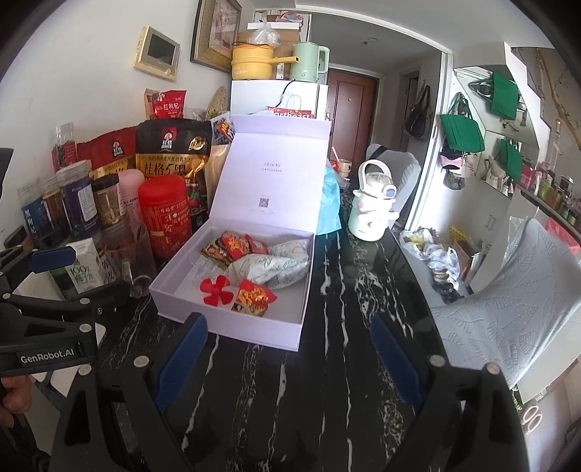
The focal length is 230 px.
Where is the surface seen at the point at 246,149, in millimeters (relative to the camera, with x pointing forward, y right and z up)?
(481, -100, 198)

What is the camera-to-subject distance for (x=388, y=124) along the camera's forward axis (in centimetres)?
302.3

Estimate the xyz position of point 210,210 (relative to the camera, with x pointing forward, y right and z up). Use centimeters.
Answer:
(49.2, -18.3, 6.0)

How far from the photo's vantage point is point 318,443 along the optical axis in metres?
0.166

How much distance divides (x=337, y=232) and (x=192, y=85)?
0.849 metres

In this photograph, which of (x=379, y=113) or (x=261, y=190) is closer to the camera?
(x=261, y=190)

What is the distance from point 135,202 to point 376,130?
12.984ft

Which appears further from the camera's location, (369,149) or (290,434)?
(369,149)

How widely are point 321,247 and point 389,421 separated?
0.380 metres

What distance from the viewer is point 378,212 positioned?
1.586 feet

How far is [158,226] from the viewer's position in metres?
0.366

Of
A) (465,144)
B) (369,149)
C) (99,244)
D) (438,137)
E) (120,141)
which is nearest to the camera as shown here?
(99,244)

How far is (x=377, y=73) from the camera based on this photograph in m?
2.916

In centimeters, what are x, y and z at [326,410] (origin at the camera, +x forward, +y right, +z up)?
(20.4, 4.3, -20.4)

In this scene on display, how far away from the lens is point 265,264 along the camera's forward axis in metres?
0.335

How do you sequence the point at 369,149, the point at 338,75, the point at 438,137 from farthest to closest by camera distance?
the point at 338,75
the point at 438,137
the point at 369,149

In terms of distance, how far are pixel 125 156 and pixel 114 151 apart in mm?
39

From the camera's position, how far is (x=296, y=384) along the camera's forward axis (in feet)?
0.764

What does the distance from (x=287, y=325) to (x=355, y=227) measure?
0.350 metres

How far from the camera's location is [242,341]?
0.922 ft

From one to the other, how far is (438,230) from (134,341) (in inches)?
101.64

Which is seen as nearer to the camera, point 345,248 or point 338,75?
point 345,248

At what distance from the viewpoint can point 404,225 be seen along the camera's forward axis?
2.131 metres
